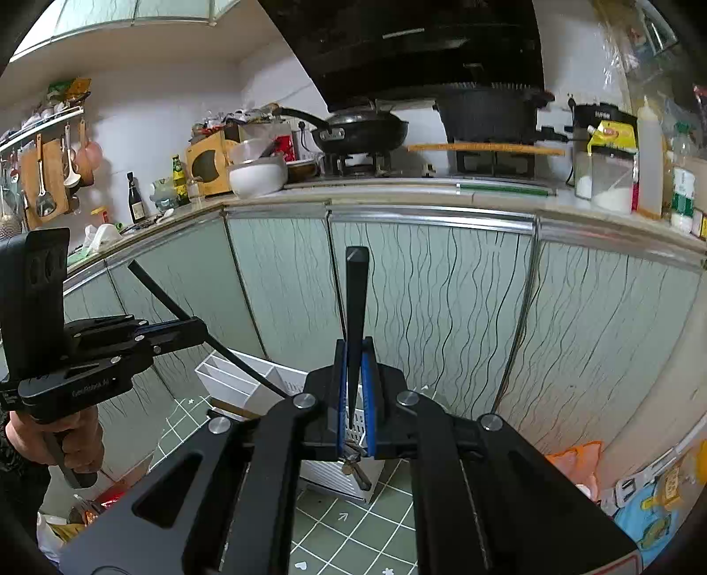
How much is the distance from the surface at 294,79 to the surface at 287,143? Measure in m. Roughly is fine.
Answer: approx 0.41 meters
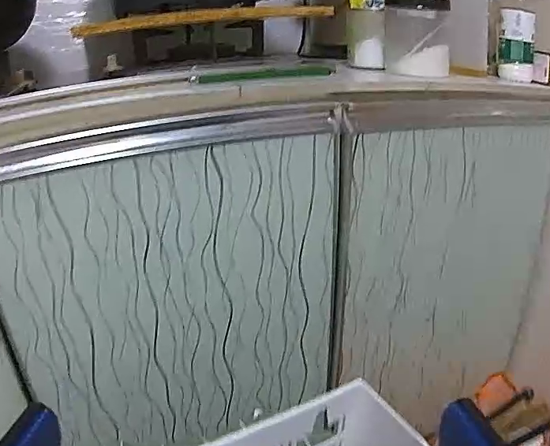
How much is the distance from the surface at 184,322 to the surface at 65,27? Measure in m. Roughly is fine.
Answer: approx 0.73 meters
